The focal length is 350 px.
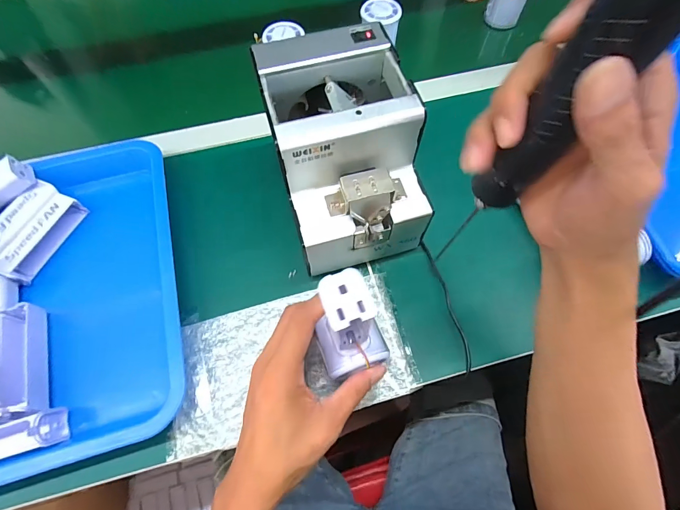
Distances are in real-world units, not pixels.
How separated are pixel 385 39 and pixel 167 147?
29.8 centimetres

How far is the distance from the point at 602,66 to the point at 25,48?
1141 millimetres

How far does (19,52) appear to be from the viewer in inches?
31.22

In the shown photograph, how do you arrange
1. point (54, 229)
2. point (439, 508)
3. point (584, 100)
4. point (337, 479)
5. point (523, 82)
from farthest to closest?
point (337, 479) → point (439, 508) → point (54, 229) → point (523, 82) → point (584, 100)

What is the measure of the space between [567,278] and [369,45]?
25.4 centimetres

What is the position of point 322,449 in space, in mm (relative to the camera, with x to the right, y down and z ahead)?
(-13, 143, 255)

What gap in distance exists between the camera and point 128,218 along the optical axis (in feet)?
1.363

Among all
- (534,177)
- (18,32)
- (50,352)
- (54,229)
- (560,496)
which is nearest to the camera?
(534,177)

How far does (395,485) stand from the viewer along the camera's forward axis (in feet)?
1.598

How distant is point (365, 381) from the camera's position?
11.19 inches

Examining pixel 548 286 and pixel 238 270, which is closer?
pixel 548 286

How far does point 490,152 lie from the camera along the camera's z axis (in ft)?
0.632

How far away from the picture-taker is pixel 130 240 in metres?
0.411

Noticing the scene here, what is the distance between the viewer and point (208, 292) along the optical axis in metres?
0.376

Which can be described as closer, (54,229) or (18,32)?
(54,229)

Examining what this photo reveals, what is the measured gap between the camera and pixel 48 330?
0.342 metres

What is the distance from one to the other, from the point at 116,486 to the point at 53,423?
0.688 meters

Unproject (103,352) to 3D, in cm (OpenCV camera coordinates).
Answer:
(-24.7, 10.2, 36.4)

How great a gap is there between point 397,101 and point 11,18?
0.979 metres

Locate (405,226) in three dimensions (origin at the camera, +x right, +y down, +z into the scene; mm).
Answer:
(66, -29, 351)

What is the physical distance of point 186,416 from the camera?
313mm

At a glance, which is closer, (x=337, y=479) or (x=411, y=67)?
(x=337, y=479)

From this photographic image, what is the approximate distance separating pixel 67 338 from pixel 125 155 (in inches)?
8.41
